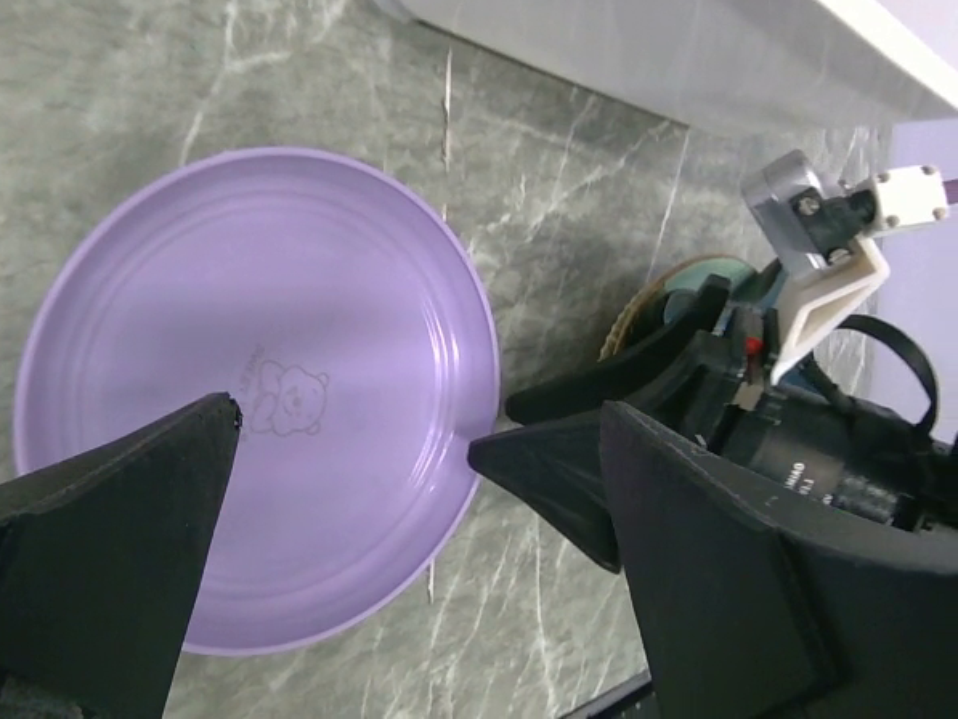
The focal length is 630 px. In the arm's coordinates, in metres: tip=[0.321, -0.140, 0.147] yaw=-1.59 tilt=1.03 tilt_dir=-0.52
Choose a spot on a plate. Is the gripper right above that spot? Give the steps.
Plate: pixel (281, 278)
Where the gripper would land: (226, 372)
Gap right in the picture ≈ 0.023 m
Gap up in the picture ≈ 0.039 m
Picture right, in the arm's axes = (cos(yaw), sin(yaw)) = (cos(-1.59), sin(-1.59)) = (-0.019, -1.000)
Picture up, in the arm's axes = (-sin(yaw), cos(yaw)) = (1.000, -0.019)
Move = gap right × picture right + gap up × picture up = 0.023 × (-0.019, -1.000) + 0.039 × (1.000, -0.019) = (0.039, -0.024) m
Target = tip + move = (0.321, -0.140) + (0.039, -0.024) = (0.360, -0.164) m
Length of the move = √(0.039² + (-0.024)²) = 0.046 m
Lined up (within 0.02 m)? 0.046 ≥ 0.02, so no
